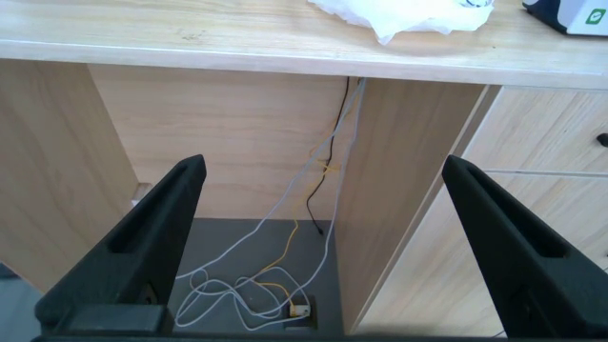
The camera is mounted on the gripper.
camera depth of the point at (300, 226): 136.2 cm
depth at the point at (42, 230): 73.7 cm
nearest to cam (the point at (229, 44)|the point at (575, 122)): the point at (229, 44)
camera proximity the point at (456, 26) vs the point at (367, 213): the point at (456, 26)
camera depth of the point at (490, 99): 39.3 cm
